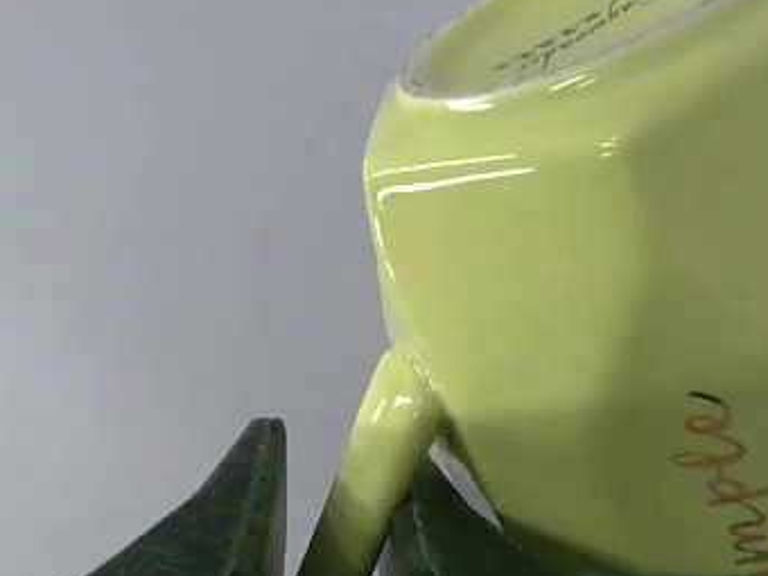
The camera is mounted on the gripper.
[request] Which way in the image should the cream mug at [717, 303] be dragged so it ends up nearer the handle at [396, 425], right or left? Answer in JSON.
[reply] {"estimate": "left"}
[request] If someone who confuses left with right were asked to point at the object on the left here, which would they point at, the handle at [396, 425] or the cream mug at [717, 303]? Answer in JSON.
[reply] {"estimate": "the cream mug"}
